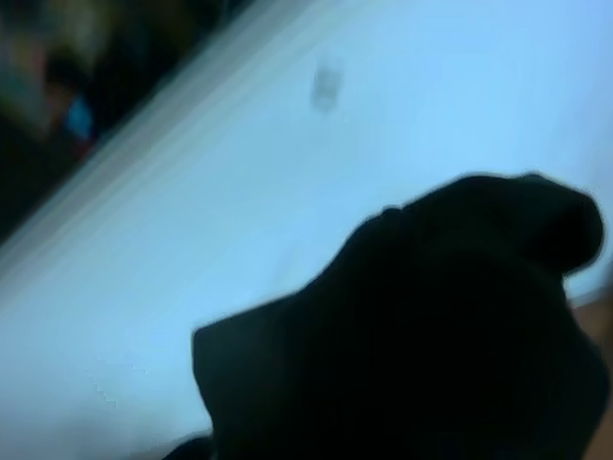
Need depth of the spot at pixel (14, 289) from the camera. Measure in cm. Roughly is fine. Just the number.
45
Seen from the camera, which is farther off, the spot at pixel (119, 205) or the spot at pixel (47, 417)?
spot at pixel (47, 417)
Of the spot at pixel (46, 414) and the spot at pixel (545, 54), which sits deeper in the scene?
spot at pixel (46, 414)
Please give distance of the spot at pixel (119, 205) from the spot at pixel (14, 289). Measure in cm. Roughly is fine. Just the number.
20
Give an estimate of the distance between the spot at pixel (134, 421) and the spot at pixel (267, 266). Measure in cm. Roughly is fine. Just the number.
44
How far does the camera sit from the spot at pixel (267, 266)? Measure in cm. Roughly is fine. Just the number.
41
Kindly provide the distance between the spot at pixel (545, 54) and the spot at pixel (47, 417). Measure in cm. Roughly is fine. Just the number.
81
